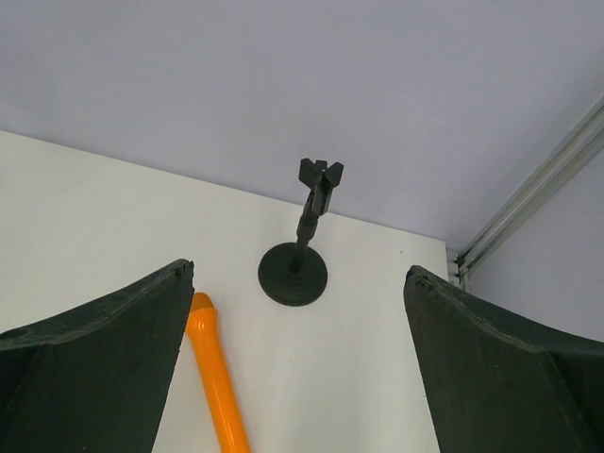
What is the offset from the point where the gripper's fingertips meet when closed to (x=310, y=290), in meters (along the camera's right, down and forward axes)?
(0.013, 0.079, 0.408)

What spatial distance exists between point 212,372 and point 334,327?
0.609ft

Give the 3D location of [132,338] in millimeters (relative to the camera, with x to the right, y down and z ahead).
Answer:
(-46, 30, 98)

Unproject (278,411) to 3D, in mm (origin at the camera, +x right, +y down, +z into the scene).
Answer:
(-31, 233, 460)

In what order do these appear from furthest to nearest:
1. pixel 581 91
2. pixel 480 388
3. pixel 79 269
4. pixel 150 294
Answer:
pixel 79 269 > pixel 581 91 > pixel 150 294 > pixel 480 388

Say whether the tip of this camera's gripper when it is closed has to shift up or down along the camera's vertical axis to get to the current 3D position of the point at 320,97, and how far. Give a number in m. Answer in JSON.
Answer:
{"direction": "up", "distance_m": 0.195}

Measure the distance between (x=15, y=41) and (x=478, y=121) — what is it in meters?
0.66

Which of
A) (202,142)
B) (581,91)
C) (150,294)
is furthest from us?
(202,142)

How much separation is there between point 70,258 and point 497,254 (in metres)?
0.67

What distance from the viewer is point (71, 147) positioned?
0.67 metres

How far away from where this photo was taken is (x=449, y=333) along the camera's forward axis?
102mm

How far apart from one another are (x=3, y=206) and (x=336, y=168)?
528 millimetres

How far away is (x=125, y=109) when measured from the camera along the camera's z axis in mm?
580

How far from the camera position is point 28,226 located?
1.823 feet

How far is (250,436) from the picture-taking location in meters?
0.44

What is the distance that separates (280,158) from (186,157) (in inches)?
6.62

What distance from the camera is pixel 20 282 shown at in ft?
1.65

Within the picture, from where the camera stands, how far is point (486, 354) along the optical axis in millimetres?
82

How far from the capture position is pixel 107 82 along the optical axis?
54.8cm

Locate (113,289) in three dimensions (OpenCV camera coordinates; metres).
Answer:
(-0.268, 0.089, 0.519)

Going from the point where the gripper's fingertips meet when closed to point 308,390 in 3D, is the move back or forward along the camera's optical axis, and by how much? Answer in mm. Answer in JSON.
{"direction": "forward", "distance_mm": 332}

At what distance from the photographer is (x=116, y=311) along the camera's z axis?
9.1 centimetres

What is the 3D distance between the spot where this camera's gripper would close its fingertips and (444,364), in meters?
0.07

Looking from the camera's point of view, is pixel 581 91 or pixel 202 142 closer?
pixel 581 91

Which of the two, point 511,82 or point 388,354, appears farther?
point 388,354

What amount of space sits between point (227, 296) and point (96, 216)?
0.832 feet

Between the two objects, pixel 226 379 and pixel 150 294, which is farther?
pixel 226 379
